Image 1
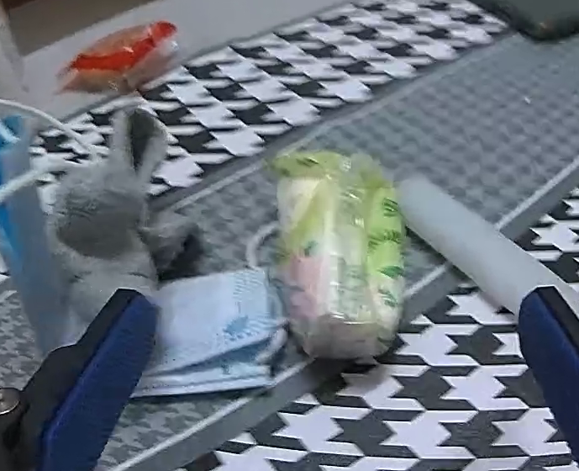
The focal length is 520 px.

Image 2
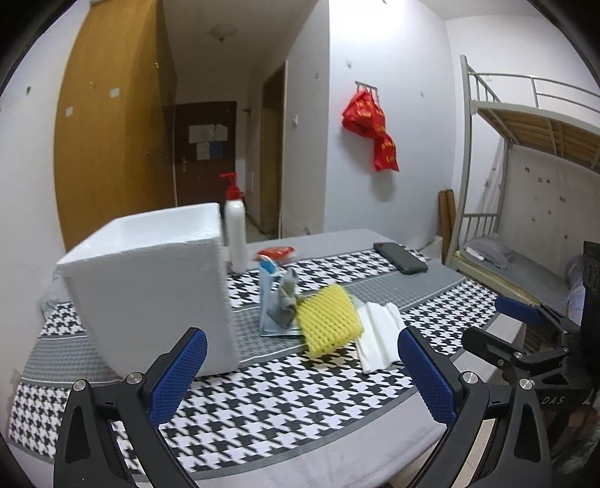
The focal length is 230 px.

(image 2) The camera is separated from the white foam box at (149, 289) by 167 millimetres.
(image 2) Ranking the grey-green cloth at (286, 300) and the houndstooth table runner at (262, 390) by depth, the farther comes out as the grey-green cloth.
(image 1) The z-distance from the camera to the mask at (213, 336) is 173 millimetres.
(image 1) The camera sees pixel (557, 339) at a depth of 91 millimetres.
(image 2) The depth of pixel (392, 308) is 339 millimetres.
